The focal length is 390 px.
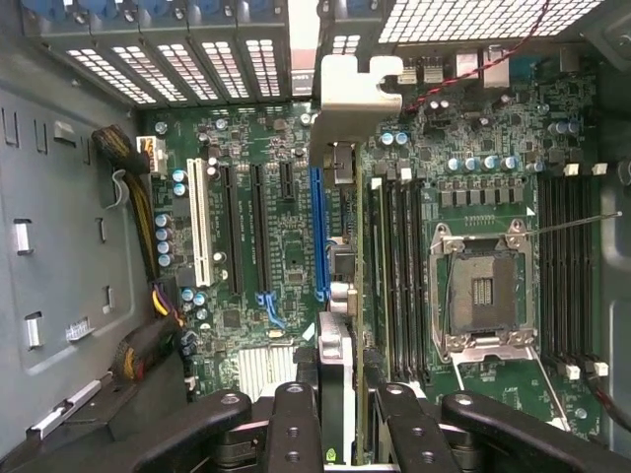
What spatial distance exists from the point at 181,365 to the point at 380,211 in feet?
0.543

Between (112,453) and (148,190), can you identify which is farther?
(148,190)

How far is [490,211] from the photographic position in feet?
0.916

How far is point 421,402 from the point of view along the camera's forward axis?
11.2cm

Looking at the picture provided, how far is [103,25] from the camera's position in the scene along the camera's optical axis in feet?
0.521

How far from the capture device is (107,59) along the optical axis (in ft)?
0.601

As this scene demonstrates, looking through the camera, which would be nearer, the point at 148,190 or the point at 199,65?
the point at 199,65

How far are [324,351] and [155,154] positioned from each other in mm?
179

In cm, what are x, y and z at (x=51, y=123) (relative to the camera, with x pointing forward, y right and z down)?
(17.6, -12.0, -5.4)

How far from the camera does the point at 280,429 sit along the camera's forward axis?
8.5 cm

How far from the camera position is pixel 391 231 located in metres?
0.275

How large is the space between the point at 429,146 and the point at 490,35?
75mm

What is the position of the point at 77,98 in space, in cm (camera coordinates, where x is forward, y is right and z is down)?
(19.8, -12.2, -7.4)

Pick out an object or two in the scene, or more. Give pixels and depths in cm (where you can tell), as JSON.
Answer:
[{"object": "mobo", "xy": [285, 247], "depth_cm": 27.6}, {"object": "gpu", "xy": [341, 261]}]

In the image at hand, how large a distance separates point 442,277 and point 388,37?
0.163 meters

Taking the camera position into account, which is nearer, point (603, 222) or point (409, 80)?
point (409, 80)

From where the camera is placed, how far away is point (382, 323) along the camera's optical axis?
276mm

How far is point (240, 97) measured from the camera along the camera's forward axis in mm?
256
